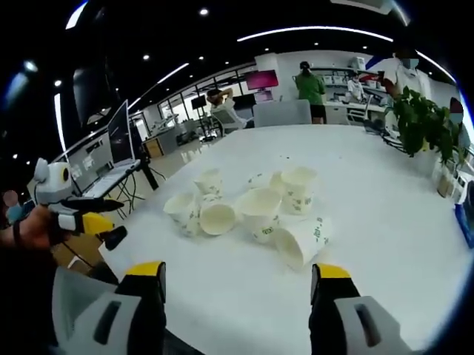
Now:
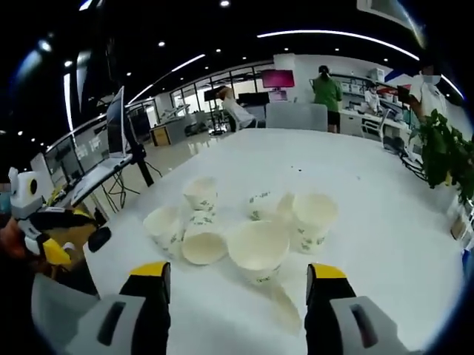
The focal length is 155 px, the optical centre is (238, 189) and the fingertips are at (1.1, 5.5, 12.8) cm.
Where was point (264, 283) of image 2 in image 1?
[270, 236]
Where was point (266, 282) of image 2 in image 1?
[271, 234]
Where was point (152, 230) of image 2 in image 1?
[172, 210]
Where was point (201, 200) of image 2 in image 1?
[209, 185]
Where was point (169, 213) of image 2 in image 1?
[184, 197]
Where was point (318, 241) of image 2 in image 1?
[306, 201]
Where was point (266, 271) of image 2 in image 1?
[268, 218]
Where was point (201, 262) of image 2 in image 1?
[216, 232]
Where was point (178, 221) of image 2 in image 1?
[193, 202]
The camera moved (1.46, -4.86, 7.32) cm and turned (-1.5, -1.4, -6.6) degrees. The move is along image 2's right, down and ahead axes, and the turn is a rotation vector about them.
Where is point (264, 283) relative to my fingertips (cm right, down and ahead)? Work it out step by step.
In image 1: (270, 236)
Lens distortion: too large to triangulate
Depth ≈ 19.6 cm
Right of the camera ≈ 3.9 cm
Down from the camera ≈ 14.0 cm
From the fingertips = (right, down, depth) − fingertips = (3.9, 14.0, 19.6) − (1.1, 5.5, 12.8) = (2.8, 8.5, 6.8) cm
Between the fingers? no
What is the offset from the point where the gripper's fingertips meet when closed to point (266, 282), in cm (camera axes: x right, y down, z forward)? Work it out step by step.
In image 1: (271, 234)
Lens distortion: too large to triangulate
Depth ≈ 19.2 cm
Right of the camera ≈ 4.2 cm
Down from the camera ≈ 13.4 cm
From the fingertips = (right, down, depth) − fingertips = (4.2, 13.4, 19.2) − (1.1, 5.5, 12.8) = (3.1, 7.9, 6.4) cm
Between the fingers? no
